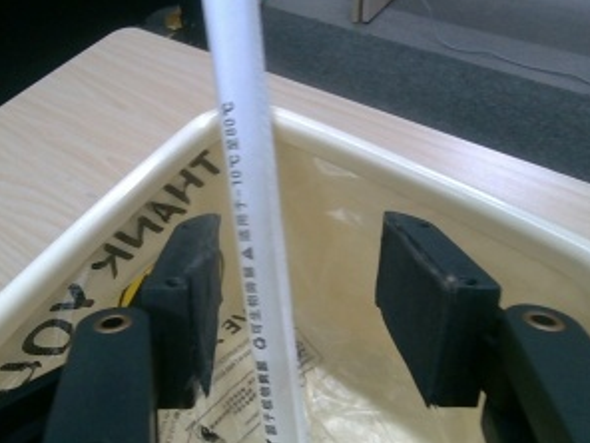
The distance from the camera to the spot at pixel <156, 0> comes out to 140.1 cm.
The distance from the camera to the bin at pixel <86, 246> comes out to 13.8 cm.
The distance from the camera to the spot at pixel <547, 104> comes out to 131.5 cm.
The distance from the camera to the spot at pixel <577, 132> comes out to 124.5 cm.
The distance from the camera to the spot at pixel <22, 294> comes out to 12.5 cm.
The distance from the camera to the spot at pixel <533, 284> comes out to 13.9 cm.
